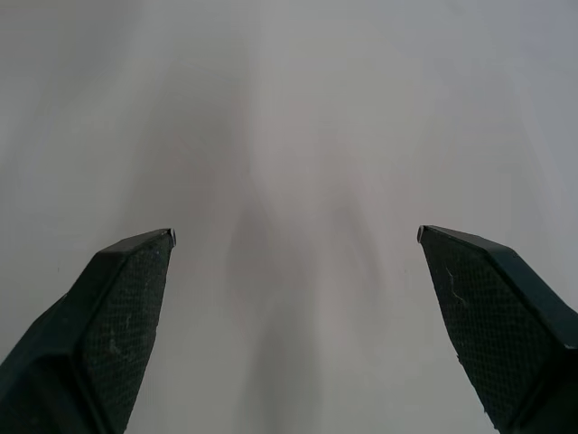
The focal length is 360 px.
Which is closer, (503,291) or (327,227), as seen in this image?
(503,291)

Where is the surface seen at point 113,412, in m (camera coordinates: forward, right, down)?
(0.065, -0.031, 0.037)

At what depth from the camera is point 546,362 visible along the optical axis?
57 mm

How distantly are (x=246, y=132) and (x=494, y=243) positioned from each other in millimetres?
115

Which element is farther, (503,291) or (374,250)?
(374,250)

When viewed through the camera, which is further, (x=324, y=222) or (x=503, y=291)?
(x=324, y=222)

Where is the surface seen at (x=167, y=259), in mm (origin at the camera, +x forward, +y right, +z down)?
(99, -32, 12)

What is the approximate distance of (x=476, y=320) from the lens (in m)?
0.073

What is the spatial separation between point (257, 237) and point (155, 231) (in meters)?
0.053

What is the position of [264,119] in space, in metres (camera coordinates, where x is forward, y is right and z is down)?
(0.166, -0.008, -0.045)

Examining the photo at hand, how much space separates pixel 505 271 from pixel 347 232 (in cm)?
9.1

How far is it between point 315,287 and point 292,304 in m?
0.012

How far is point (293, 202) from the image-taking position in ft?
0.511

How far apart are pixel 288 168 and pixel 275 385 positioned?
0.089 meters

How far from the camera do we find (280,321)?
5.49 inches

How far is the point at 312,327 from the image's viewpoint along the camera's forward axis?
0.140m

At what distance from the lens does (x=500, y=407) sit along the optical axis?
0.217 ft

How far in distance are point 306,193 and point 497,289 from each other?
0.099 metres

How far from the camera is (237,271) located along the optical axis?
0.461 feet

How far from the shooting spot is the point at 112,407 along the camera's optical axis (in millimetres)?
65

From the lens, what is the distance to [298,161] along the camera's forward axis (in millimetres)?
163
